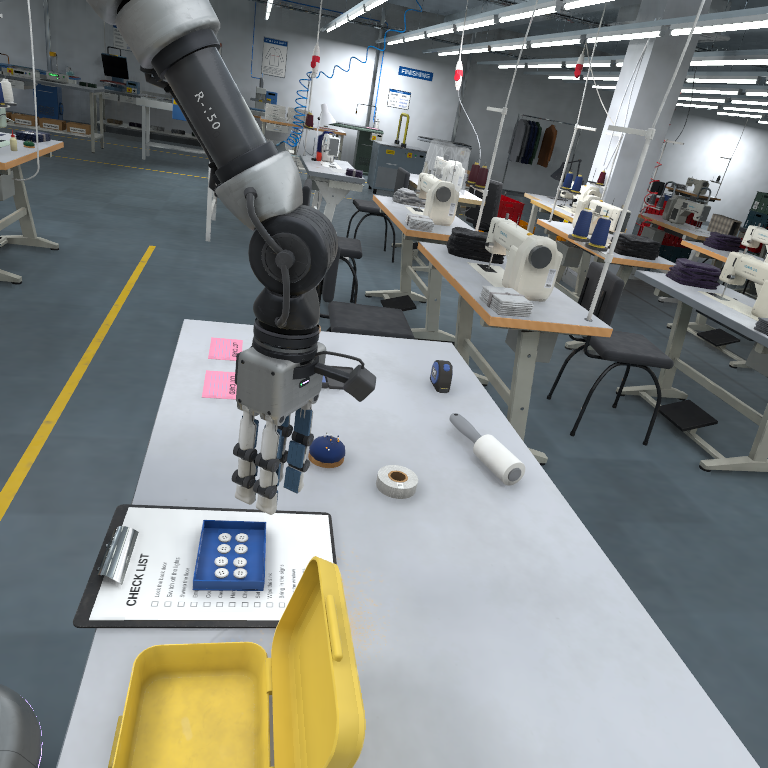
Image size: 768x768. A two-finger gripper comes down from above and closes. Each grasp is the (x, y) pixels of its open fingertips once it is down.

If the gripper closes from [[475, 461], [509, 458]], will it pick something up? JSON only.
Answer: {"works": true}

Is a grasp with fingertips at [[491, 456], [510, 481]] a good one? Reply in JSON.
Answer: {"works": false, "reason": "finger_hits_object"}

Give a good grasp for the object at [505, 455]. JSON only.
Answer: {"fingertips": [[490, 476], [529, 471]]}

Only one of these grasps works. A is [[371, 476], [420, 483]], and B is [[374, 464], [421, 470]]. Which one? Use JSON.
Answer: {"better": "A", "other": "misses"}

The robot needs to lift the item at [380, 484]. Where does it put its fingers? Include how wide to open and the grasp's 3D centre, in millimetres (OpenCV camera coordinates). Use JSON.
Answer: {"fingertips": [[371, 479], [421, 490]], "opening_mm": 90, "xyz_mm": [22, 177, 1060]}

